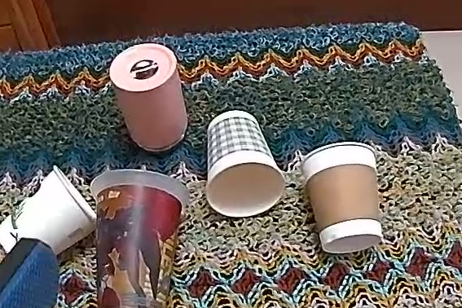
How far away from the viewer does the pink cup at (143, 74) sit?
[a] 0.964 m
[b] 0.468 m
[b] 0.468 m

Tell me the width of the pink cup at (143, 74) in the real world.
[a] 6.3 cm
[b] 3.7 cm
[a] 6.3 cm

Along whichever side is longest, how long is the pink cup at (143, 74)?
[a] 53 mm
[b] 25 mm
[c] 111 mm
[c] 111 mm

